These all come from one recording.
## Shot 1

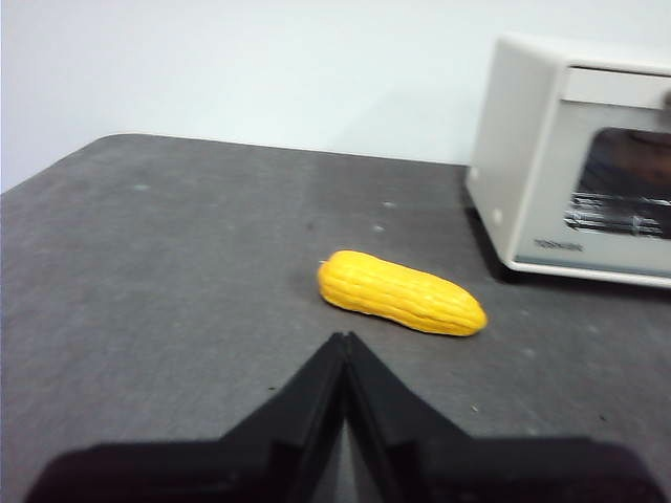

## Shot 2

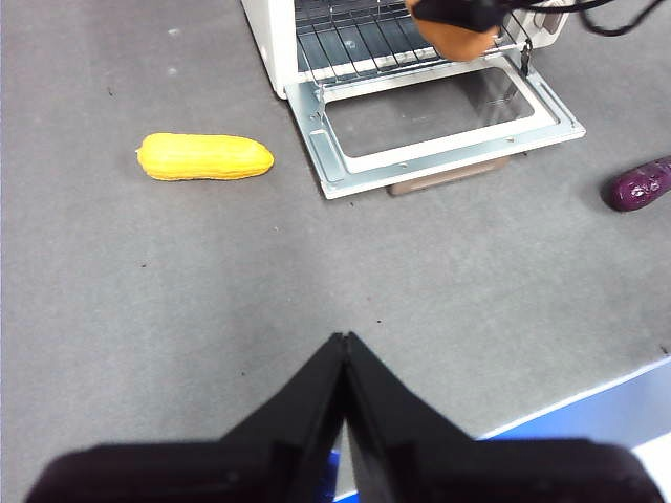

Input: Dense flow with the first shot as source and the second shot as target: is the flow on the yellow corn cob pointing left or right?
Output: Left
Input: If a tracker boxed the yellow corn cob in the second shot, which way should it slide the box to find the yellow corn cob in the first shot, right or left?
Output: Right
